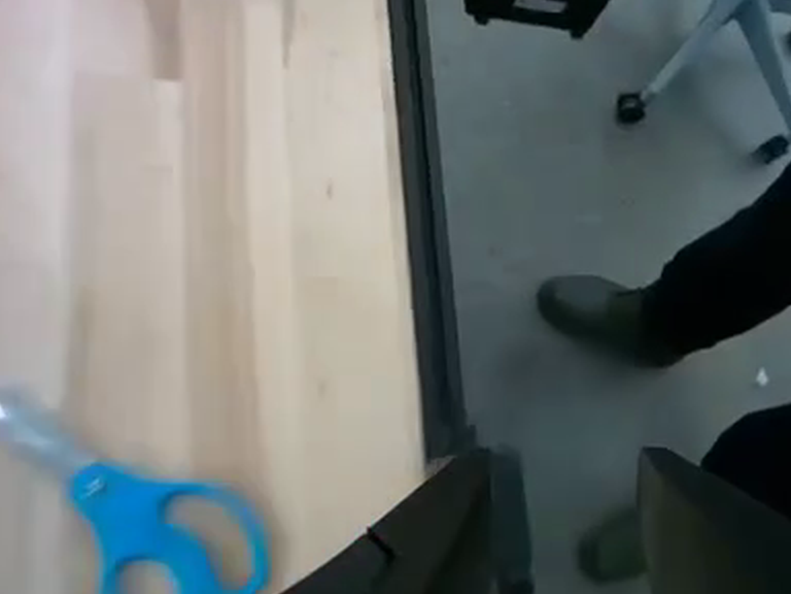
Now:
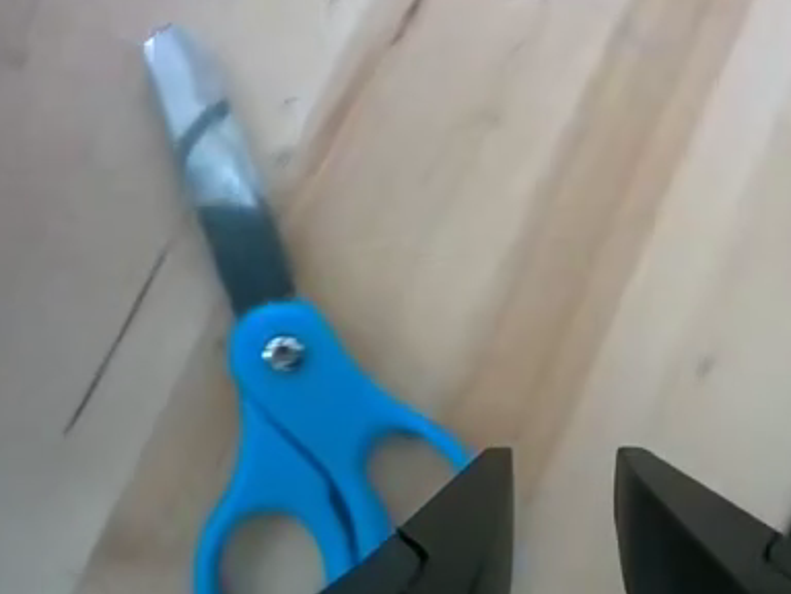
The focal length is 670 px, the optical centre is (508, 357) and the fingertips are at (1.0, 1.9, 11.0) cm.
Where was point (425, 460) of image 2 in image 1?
[192, 501]
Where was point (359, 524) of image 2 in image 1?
[174, 543]
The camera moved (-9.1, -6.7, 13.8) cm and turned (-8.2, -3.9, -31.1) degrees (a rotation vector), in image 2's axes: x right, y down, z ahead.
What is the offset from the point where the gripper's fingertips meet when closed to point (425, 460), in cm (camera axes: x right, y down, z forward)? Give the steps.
Match in image 1: (192, 501)
Lens distortion: small
Without the rotation = (192, 501) rotated by (8.2, 3.9, 31.1) degrees = (242, 240)
Shift in y = 240 − 460 = -220 px
Pixels from centre = 240 − 357 = -117 px
Depth = (focal length × move down − pixels from centre × move ahead) ÷ shift = (670 × (-6.7) − (-117) × 13.8) ÷ (-220) = (-4489 − (-1614.6)) ÷ (-220) = -2874.4 ÷ (-220) = 13.1 cm
Right of the camera = (x − centre x) × depth ÷ focal length = (425 − 508) × 13.1 ÷ 670 = -1.6 cm
Down from the camera = (y − centre y) × depth ÷ focal length = (460 − 357) × 13.1 ÷ 670 = 2.0 cm
Offset = (right, down, depth) − fingertips = (-1.6, 2.0, 13.1) − (1.0, 1.9, 11.0) = (-2.6, 0.1, 2.1) cm
Would closing now pinch that exact spot? no
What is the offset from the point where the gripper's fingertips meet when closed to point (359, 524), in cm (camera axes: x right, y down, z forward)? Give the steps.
Match in image 1: (174, 543)
Lens distortion: small
Without the rotation = (174, 543) rotated by (8.2, 3.9, 31.1) degrees = (209, 266)
Shift in y = 266 − 524 = -258 px
Pixels from centre = 266 − 357 = -91 px
Depth = (focal length × move down − pixels from centre × move ahead) ÷ shift = (670 × (-6.7) − (-91) × 13.8) ÷ (-258) = (-4489 − (-1255.8)) ÷ (-258) = -3233.2 ÷ (-258) = 12.5 cm
Right of the camera = (x − centre x) × depth ÷ focal length = (359 − 508) × 12.5 ÷ 670 = -2.8 cm
Down from the camera = (y − centre y) × depth ÷ focal length = (524 − 357) × 12.5 ÷ 670 = 3.1 cm
Offset = (right, down, depth) − fingertips = (-2.8, 3.1, 12.5) − (1.0, 1.9, 11.0) = (-3.8, 1.2, 1.5) cm
Would closing now pinch that exact spot? maybe
